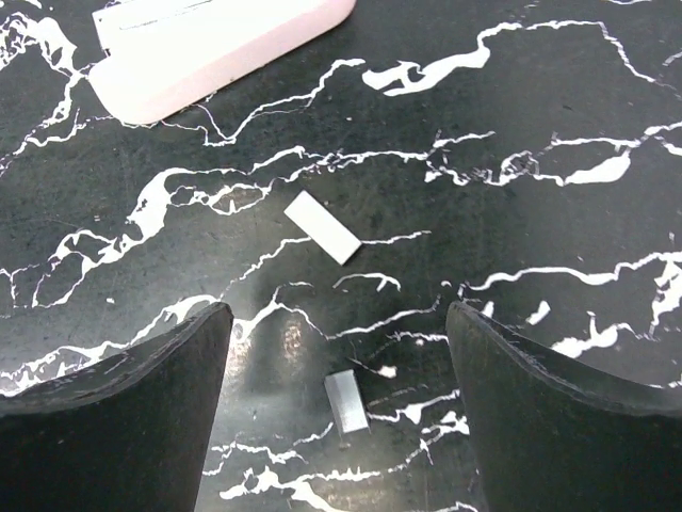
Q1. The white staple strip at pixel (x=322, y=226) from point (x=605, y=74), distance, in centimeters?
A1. Roughly 13.3 cm in a straight line.

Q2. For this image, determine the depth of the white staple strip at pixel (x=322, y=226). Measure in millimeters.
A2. Depth: 172 mm.

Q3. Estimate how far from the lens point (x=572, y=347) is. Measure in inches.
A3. Roughly 6.9 in.

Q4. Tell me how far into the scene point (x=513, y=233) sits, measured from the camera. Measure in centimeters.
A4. It's about 17.4 cm away.

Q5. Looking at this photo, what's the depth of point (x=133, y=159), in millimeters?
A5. 176 mm from the camera.

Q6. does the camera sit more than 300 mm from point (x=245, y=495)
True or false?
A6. False

